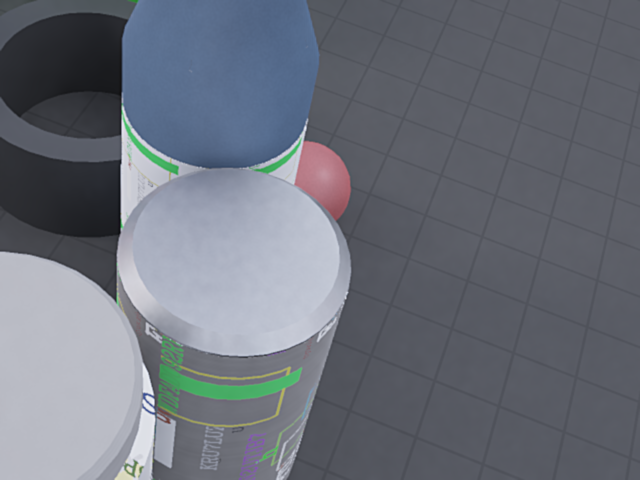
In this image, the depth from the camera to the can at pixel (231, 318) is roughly 263 mm.
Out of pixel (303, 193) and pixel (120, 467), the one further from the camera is pixel (303, 193).
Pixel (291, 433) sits 319 mm from the camera.
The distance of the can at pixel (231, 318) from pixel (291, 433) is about 71 mm.
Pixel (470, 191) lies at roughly 474 mm from the camera.
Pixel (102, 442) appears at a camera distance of 215 mm.
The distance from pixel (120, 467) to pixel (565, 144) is 343 mm.
